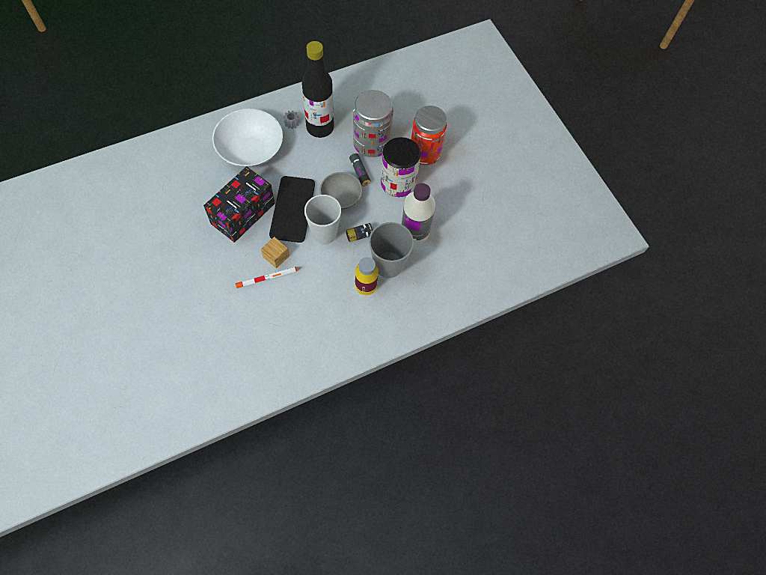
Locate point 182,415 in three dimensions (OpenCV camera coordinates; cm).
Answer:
(-35.3, 22.4, 116.9)

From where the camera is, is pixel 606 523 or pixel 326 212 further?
pixel 606 523

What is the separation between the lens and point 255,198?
127.1 centimetres

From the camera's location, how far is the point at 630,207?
2.256m

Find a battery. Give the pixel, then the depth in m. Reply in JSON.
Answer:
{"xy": [360, 169], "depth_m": 1.370}

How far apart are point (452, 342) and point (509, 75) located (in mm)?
833

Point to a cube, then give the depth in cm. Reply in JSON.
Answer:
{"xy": [275, 252], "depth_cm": 126.6}

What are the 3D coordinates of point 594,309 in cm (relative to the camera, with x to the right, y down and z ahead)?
(66.6, 7.0, 209.4)

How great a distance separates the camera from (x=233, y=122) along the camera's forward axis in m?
1.397

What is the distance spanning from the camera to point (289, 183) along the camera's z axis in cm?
136.4

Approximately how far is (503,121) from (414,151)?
28.9cm

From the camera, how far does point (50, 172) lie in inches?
53.52

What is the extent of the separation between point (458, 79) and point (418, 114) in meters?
0.255

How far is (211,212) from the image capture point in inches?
49.56

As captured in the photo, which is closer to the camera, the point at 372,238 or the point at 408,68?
the point at 372,238

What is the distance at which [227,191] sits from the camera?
4.181 feet

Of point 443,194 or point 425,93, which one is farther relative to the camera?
point 425,93

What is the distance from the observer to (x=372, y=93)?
1.317 metres

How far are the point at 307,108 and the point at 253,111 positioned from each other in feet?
0.416
